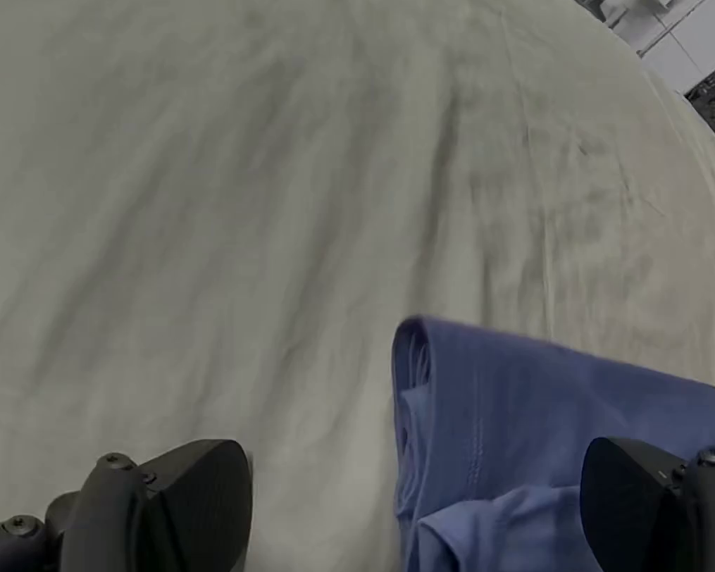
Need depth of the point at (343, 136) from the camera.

Roughly 18.3 cm from the viewpoint.

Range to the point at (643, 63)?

Looks like 76.4 cm.

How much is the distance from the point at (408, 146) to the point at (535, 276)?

Estimated: 9.7 cm.

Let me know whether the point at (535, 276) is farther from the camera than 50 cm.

no

